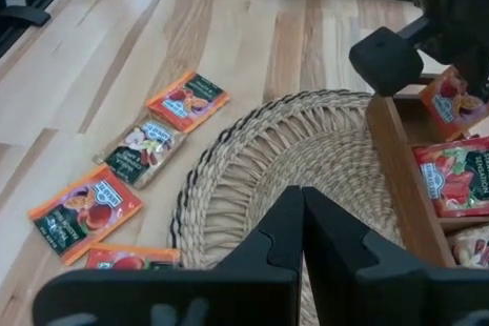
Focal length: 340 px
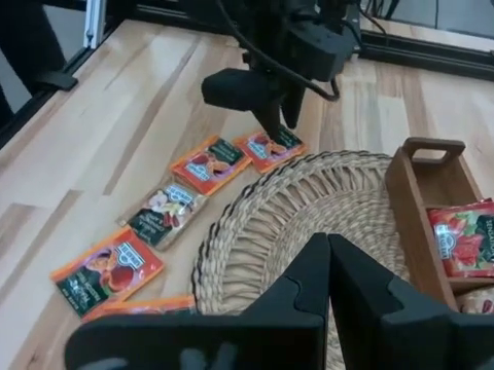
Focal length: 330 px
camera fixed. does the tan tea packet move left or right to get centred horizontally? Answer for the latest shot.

Right.

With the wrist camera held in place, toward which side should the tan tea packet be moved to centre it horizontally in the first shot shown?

Right.

